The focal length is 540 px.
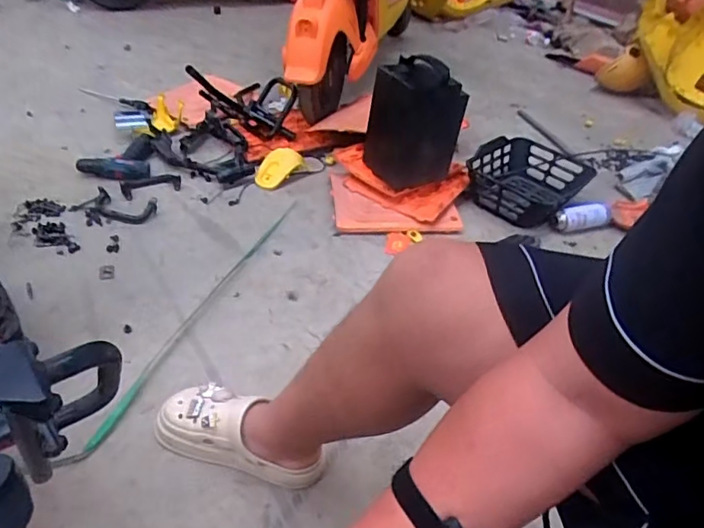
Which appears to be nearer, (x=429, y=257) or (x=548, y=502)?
(x=548, y=502)

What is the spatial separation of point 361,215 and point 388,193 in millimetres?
102

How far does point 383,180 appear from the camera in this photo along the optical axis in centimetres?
141.8

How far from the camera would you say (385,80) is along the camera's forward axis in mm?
1252

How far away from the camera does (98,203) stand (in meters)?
1.235

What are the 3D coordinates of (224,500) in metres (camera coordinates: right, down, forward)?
(-0.189, 0.349, 0.791)

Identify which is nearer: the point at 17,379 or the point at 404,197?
the point at 17,379

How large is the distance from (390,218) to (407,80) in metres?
0.328

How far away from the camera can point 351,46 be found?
5.615ft

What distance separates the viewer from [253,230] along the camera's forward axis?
1.282 m

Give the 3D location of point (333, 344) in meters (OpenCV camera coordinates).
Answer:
(-0.021, 0.089, 0.598)

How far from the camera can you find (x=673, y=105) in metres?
2.126

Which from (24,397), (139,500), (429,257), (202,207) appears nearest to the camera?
(24,397)

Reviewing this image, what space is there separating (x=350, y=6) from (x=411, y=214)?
2.372 ft

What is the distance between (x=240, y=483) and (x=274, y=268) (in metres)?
0.501

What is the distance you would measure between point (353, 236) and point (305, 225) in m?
0.121

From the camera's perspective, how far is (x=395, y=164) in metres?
1.399

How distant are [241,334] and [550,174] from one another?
3.438 ft

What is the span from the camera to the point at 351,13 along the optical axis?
163.9 cm

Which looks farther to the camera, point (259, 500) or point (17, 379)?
point (259, 500)

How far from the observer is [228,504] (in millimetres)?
787

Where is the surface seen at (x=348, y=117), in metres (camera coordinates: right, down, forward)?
(-0.011, -0.449, 1.660)

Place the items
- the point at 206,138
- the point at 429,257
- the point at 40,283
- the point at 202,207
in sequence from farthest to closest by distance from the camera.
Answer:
1. the point at 206,138
2. the point at 202,207
3. the point at 40,283
4. the point at 429,257
